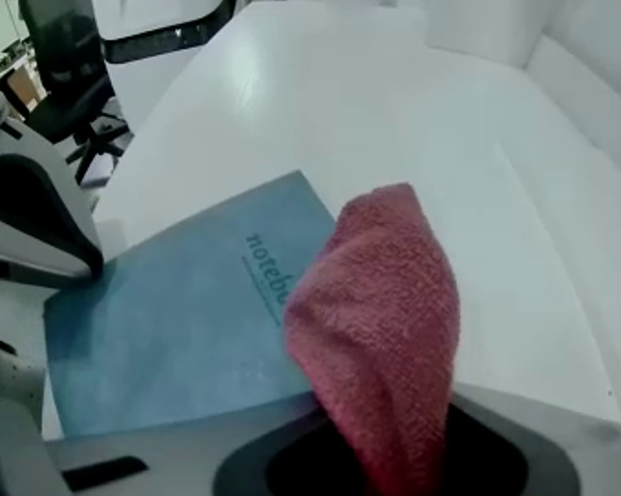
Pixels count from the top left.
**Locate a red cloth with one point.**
(382, 314)

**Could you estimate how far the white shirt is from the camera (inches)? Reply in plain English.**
I don't see the white shirt anywhere in the frame.

